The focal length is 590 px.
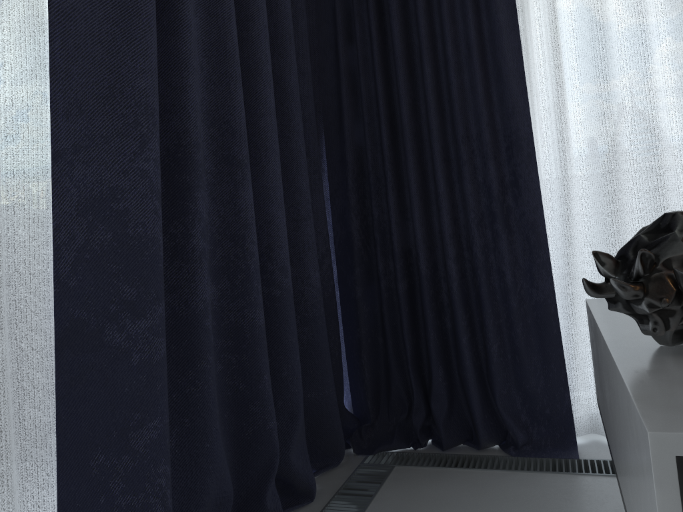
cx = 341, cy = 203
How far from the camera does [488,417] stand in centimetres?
180

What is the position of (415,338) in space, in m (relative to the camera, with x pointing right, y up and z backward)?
(0.24, -0.43, -1.90)

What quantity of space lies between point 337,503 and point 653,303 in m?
1.19

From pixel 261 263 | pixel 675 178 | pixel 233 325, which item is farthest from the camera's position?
pixel 675 178

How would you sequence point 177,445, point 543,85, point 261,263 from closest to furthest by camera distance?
point 177,445 → point 261,263 → point 543,85

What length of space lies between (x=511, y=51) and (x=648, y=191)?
1.93 ft

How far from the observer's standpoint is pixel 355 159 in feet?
6.45

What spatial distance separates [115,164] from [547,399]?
1.41m

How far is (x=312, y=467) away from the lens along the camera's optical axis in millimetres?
1716

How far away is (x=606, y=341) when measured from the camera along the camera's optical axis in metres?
0.72

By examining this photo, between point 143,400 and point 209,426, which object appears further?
point 209,426

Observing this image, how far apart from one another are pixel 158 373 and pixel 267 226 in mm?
539

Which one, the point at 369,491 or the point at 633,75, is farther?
the point at 633,75

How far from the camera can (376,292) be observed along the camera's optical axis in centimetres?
199

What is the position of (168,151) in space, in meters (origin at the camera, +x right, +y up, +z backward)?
(-0.35, 0.11, -1.21)

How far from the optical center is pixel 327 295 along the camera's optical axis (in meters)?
1.87

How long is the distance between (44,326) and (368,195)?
126cm

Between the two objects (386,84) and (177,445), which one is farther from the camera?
(386,84)

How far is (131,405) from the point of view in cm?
98

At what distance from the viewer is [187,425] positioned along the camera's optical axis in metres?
1.17

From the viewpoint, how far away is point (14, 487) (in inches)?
31.5

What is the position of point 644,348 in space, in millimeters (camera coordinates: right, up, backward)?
(341, -163, -663)

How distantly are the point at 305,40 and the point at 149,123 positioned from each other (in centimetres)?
93
